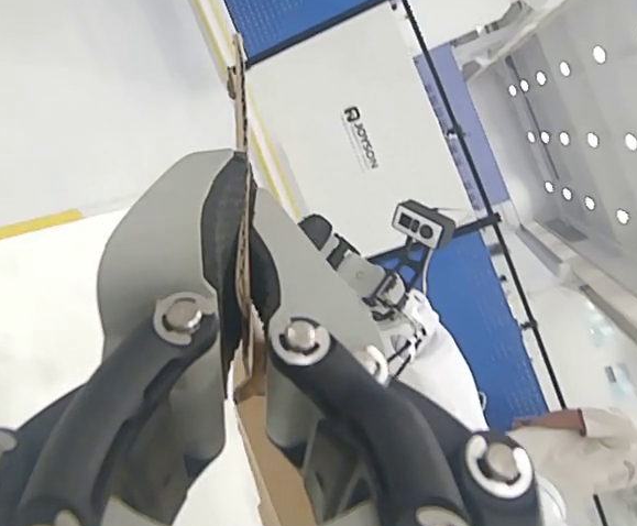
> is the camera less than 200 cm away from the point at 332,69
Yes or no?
No.
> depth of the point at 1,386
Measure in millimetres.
350 mm.
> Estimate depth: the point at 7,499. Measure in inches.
Approximately 2.7 in.
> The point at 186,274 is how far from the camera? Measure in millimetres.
Around 100 mm.
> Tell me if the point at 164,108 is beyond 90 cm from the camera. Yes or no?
Yes.
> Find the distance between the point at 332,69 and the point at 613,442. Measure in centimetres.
Around 246.0 cm.
